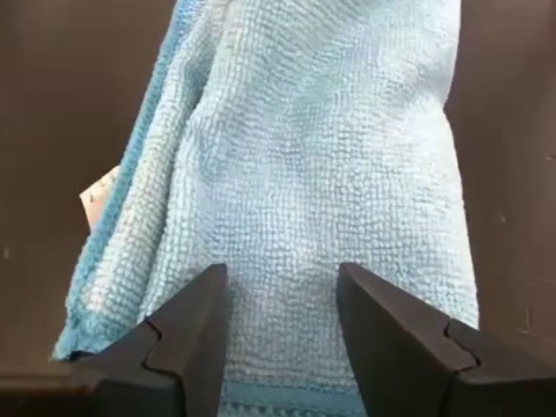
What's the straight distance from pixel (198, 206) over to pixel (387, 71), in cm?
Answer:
7.4 cm
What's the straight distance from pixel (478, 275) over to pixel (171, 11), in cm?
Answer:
16.1 cm
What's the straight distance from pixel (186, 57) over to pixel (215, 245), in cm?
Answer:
7.0 cm
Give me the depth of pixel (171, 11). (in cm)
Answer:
19.0 cm
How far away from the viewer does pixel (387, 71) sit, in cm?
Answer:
14.0 cm
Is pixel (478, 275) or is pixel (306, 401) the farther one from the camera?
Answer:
Pixel (478, 275)
